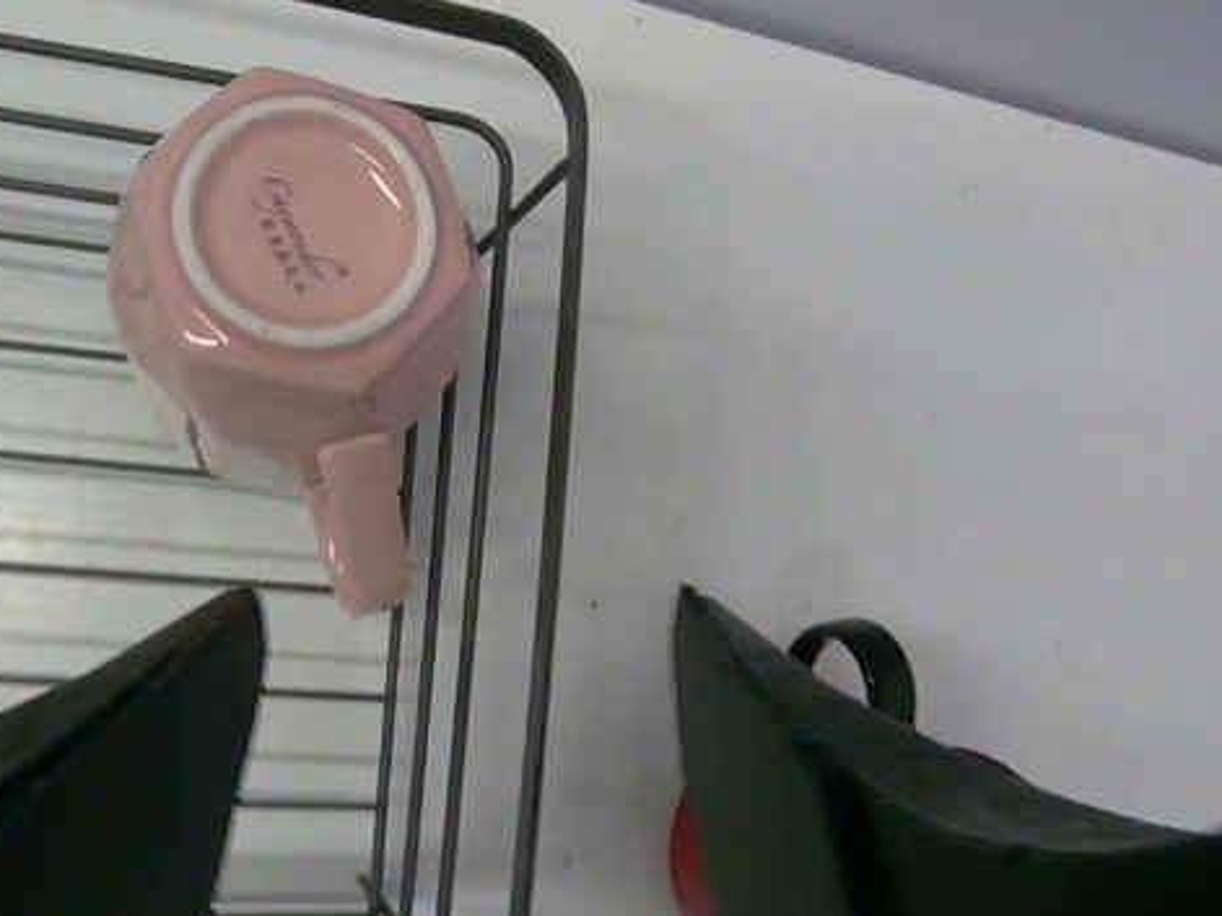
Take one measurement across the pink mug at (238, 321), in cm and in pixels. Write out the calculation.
Real size ≈ 7.0 cm
Edge pixels: (110, 289), (452, 375)
Apparent size = √((452 − 110)² + (375 − 289)²) = 353 px
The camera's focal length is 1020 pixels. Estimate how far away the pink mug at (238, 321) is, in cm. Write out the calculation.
Distance from the camera = focal length × real size / apparent size = 1020 × 7.0 / 353 = 20.2 cm
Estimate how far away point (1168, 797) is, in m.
0.383
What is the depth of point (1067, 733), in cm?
37.5
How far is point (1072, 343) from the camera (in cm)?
39.4
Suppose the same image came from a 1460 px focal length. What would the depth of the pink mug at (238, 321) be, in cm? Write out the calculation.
Distance from the camera = focal length × real size / apparent size = 1460 × 7.0 / 353 = 29.0 cm
